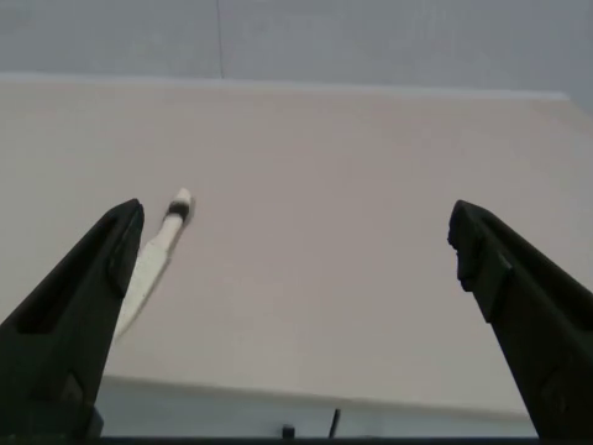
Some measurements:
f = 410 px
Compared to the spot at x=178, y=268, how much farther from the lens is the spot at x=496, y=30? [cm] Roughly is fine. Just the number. 29
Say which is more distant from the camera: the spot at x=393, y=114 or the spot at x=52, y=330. spot at x=393, y=114
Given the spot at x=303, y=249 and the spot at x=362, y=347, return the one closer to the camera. spot at x=362, y=347
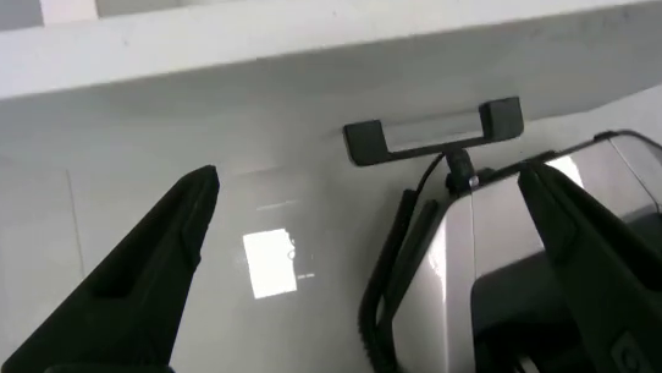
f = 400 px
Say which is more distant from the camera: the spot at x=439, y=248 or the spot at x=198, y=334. spot at x=198, y=334
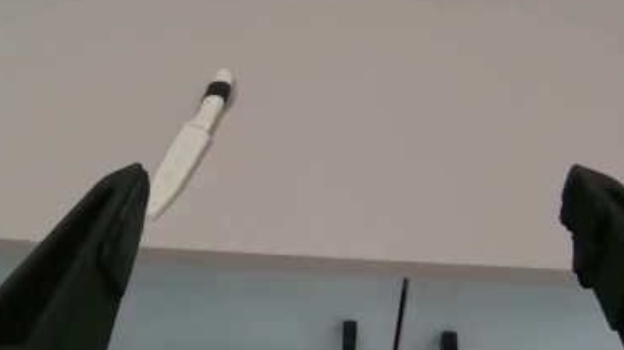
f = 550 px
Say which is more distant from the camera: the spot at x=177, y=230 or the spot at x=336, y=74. spot at x=336, y=74
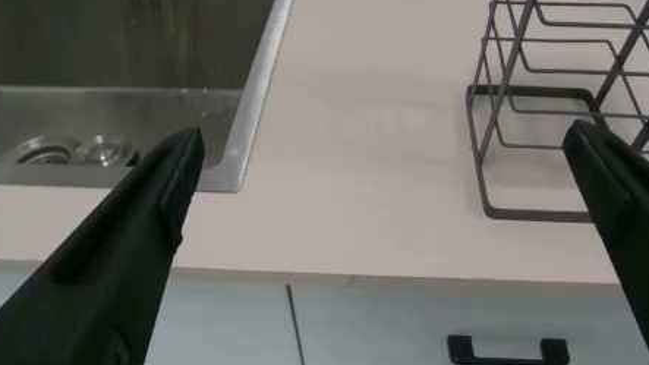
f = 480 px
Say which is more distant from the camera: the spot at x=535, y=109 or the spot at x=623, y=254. spot at x=535, y=109
